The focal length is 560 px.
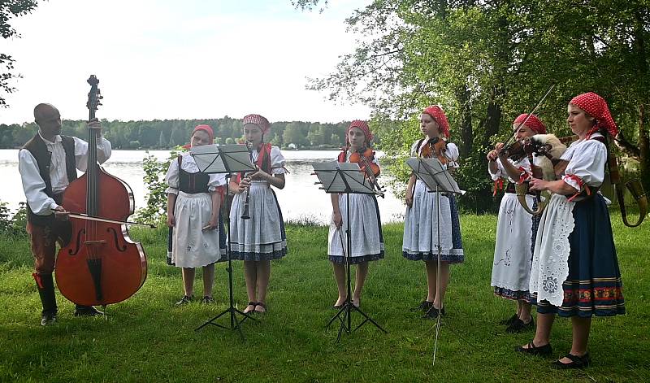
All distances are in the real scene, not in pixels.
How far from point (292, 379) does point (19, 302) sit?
326cm

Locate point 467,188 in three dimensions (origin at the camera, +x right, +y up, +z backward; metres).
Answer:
(3.70, 0.08, -14.56)

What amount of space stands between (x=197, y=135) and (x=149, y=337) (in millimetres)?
1874

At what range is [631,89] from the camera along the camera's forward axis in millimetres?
10625

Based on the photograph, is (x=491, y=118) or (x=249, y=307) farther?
(x=491, y=118)

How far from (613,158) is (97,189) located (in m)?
3.70

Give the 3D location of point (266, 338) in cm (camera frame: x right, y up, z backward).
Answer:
(-45, -111, -424)

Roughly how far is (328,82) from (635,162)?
30.1 feet

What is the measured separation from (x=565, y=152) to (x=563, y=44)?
27.9ft

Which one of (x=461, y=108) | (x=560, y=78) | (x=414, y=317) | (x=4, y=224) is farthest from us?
(x=461, y=108)

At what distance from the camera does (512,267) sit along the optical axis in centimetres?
430

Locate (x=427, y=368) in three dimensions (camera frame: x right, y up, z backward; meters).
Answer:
(0.68, -1.17, -3.70)

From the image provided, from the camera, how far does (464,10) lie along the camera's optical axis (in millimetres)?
12836

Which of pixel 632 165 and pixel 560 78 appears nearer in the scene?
pixel 560 78

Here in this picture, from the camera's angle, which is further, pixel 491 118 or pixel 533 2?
pixel 491 118

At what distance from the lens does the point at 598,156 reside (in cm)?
331

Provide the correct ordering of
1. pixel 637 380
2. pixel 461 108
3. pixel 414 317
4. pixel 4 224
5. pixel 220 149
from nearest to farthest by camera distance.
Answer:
pixel 637 380 < pixel 220 149 < pixel 414 317 < pixel 4 224 < pixel 461 108

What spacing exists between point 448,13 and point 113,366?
12.0 metres

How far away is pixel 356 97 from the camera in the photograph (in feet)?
58.8

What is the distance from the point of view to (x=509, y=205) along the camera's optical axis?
14.2 feet

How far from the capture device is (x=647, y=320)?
4.67m

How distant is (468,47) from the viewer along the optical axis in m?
12.2

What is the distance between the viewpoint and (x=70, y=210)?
437 centimetres
